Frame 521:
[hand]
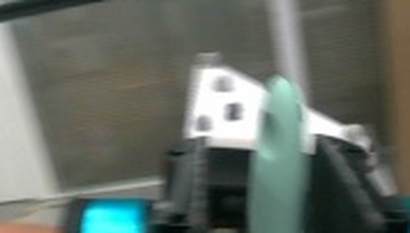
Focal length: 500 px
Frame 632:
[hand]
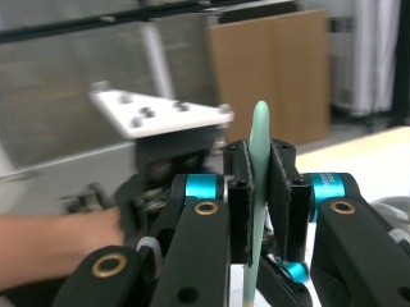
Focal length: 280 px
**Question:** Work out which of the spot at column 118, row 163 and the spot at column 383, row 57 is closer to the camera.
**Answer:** The spot at column 383, row 57

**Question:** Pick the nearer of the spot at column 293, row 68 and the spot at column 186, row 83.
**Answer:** The spot at column 293, row 68

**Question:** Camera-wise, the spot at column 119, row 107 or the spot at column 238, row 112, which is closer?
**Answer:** The spot at column 119, row 107

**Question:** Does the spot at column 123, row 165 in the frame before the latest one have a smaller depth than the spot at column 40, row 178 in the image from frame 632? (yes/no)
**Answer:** No

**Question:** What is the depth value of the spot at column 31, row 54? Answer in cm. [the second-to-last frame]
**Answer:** Approximately 274 centimeters

